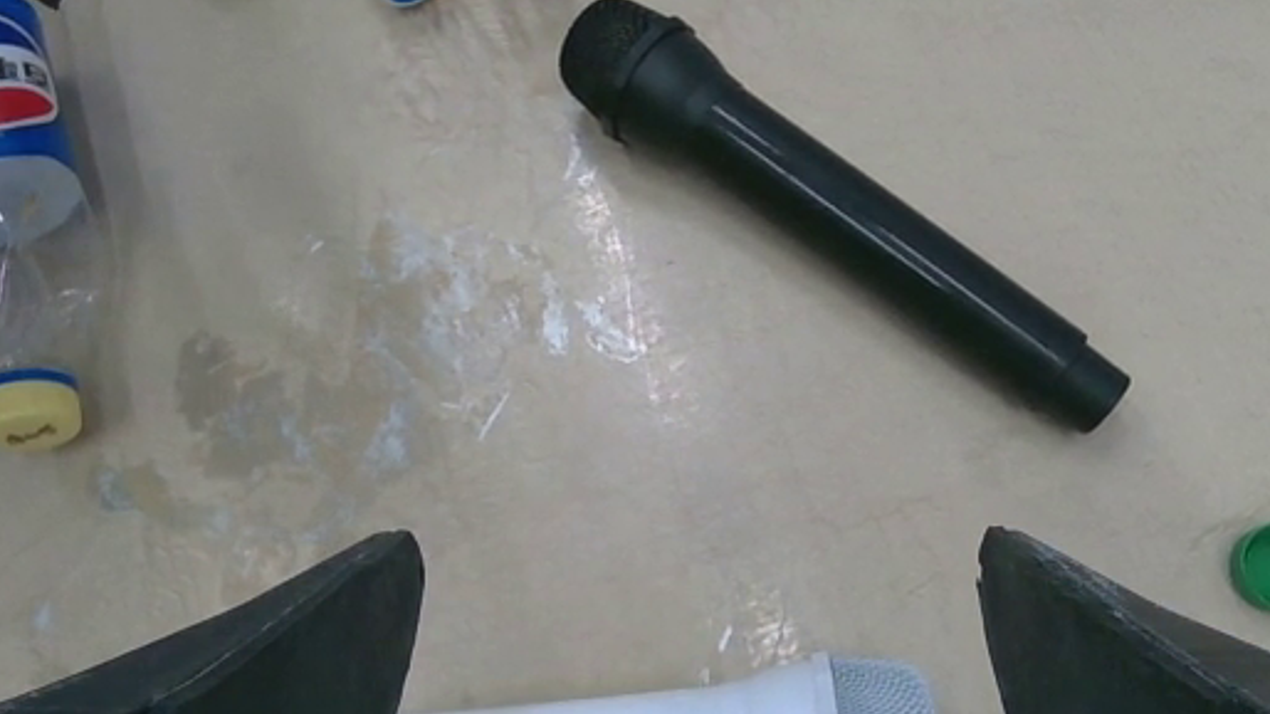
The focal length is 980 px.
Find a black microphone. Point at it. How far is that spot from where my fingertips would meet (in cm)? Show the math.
Where the fingertips would meet: at (697, 554), depth ≈ 14.9 cm
Black microphone: at (633, 65), depth ≈ 33.7 cm
Ahead = object depth - fingertip depth = 33.7 - 14.9 = 18.8 cm
Right of the fingertips ≈ -2.4 cm
Down from the fingertips ≈ -14.7 cm
Distance = √(ahead² + right² + down²) = √(18.8² + (-2.4)² + (-14.7)²) = 24.0 cm
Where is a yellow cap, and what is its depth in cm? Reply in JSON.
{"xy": [30, 411], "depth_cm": 31.6}
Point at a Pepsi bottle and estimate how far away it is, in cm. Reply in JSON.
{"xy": [3, 248], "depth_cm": 33.0}
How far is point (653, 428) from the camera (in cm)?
34.8
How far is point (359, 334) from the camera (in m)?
0.360
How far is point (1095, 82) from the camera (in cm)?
38.6
